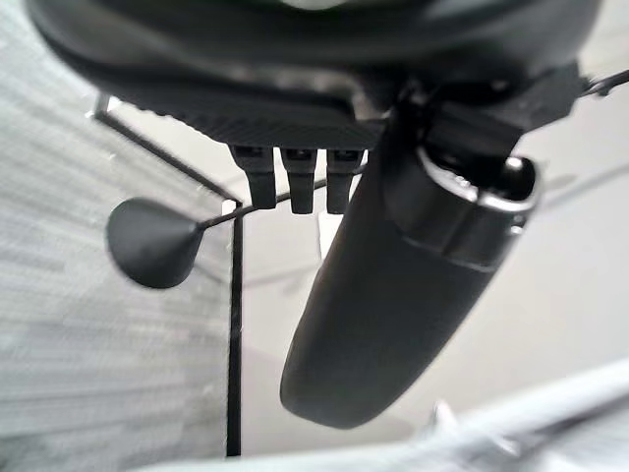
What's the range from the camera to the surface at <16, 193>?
Around 66.3 centimetres.
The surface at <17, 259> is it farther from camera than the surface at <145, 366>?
No.
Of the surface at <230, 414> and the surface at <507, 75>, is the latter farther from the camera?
No.
